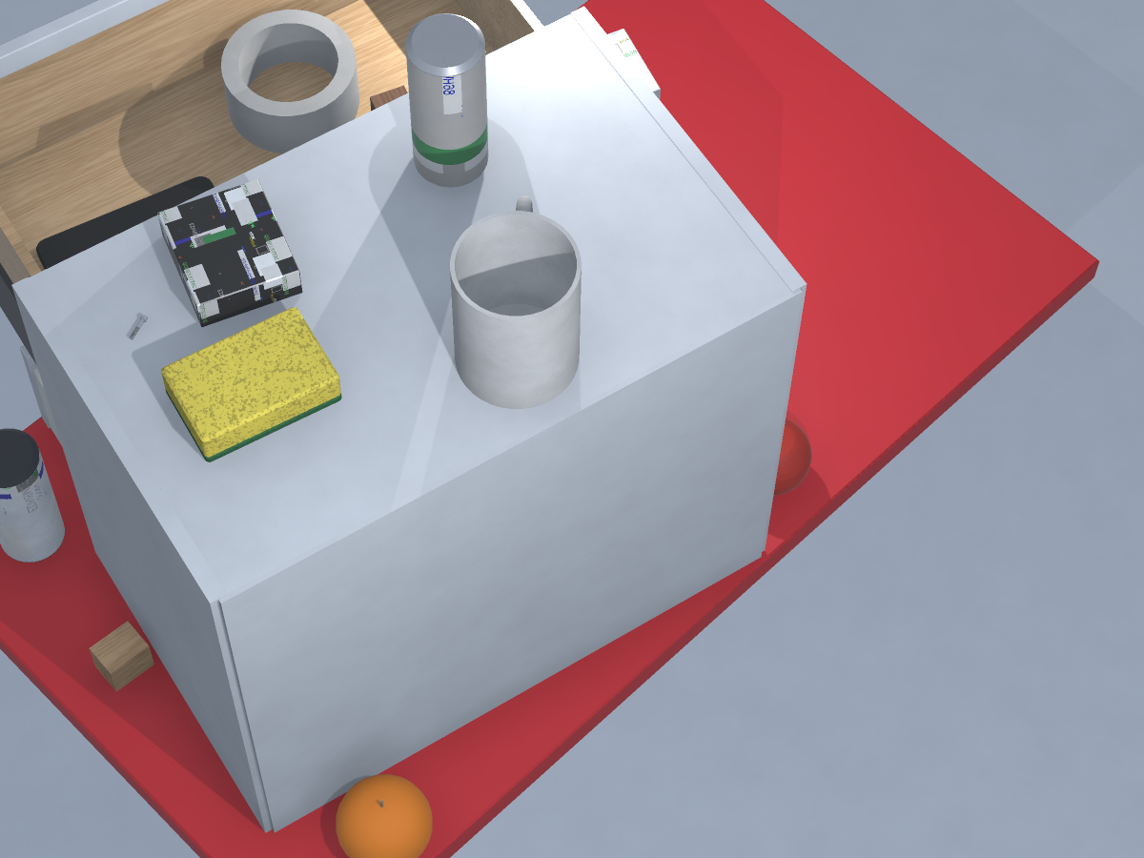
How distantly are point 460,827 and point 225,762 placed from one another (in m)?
0.19

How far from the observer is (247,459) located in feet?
5.74

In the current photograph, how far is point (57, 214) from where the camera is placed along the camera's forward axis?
199.8cm

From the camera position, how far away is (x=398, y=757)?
205.9cm

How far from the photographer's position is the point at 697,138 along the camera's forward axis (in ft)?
7.79

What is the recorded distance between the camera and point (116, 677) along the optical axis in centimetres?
207.9

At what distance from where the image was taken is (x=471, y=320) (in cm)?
169.6

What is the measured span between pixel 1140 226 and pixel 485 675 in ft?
4.93

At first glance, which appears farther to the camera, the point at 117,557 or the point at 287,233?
the point at 117,557

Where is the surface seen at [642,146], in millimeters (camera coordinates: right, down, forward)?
(50, -201, 1882)

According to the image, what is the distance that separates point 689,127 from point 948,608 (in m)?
0.83

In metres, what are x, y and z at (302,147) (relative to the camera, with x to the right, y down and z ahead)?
(-0.191, -0.200, 1.878)

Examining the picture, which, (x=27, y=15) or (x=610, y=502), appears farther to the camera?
(x=27, y=15)

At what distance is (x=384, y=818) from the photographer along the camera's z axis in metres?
1.97

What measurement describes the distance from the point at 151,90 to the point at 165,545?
1.483 feet

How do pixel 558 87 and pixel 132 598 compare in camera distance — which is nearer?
pixel 558 87

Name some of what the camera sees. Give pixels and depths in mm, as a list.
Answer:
- can (448, 99): 1770 mm
- box (230, 253): 1798 mm

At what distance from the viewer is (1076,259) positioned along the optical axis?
231.3cm
